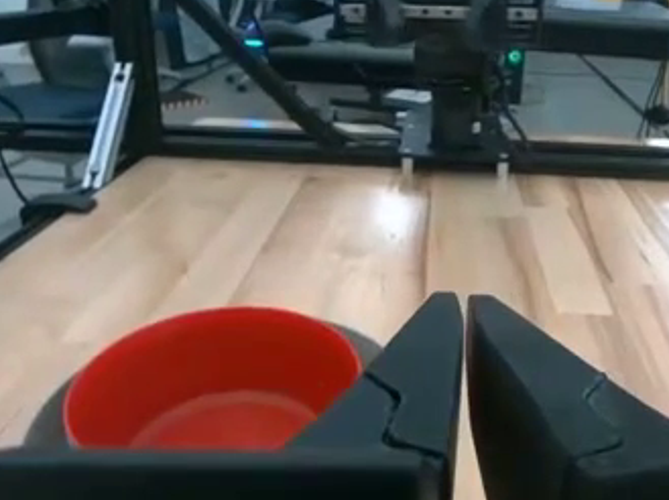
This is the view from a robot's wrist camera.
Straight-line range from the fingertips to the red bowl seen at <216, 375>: 9.6 in.
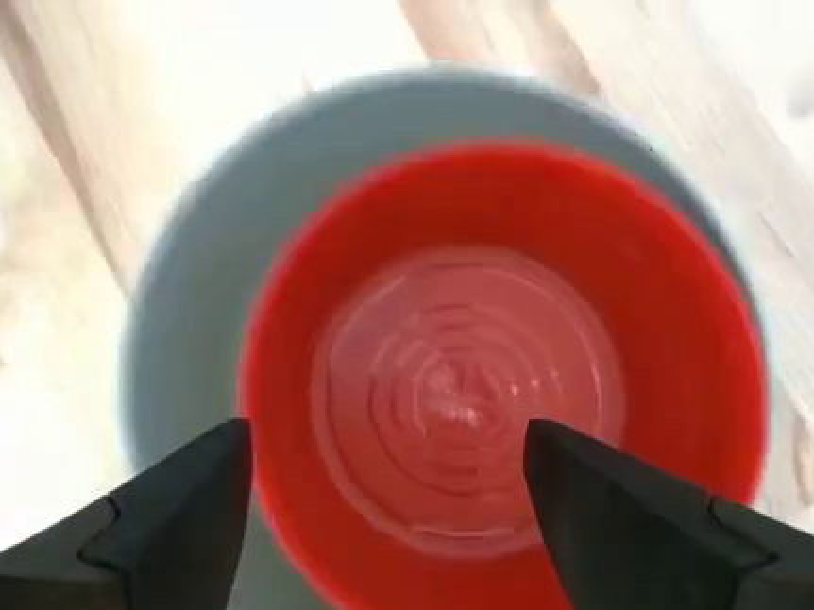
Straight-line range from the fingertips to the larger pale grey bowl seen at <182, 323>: 2.7 in.
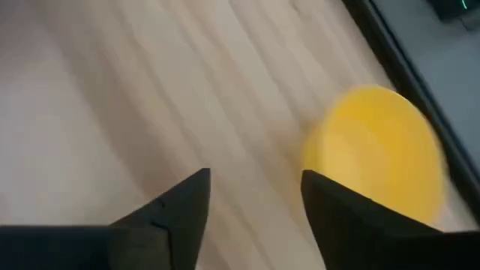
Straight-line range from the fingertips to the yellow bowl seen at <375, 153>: 6.3 in.
